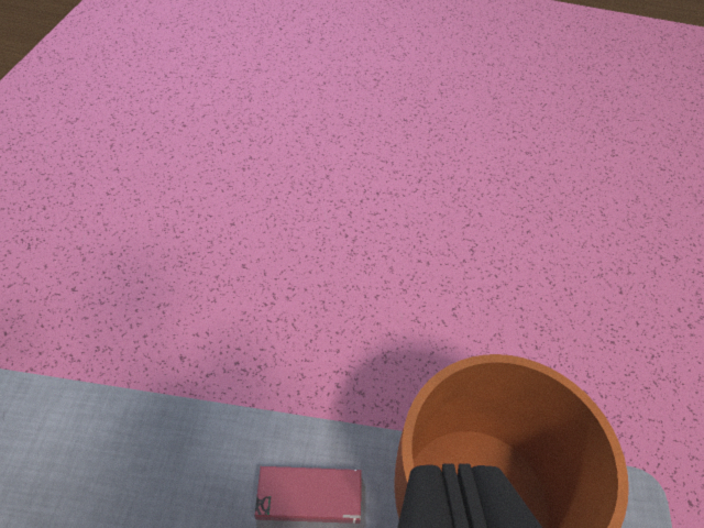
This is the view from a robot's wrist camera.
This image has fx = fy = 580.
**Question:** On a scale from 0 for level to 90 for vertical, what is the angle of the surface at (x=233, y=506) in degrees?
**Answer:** 0

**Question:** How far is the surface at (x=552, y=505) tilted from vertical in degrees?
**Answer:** 9

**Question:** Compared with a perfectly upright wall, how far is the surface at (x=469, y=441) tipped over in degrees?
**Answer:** 90

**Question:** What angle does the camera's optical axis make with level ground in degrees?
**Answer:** 54

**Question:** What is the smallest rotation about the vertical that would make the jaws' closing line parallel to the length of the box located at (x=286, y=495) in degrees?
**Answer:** 1

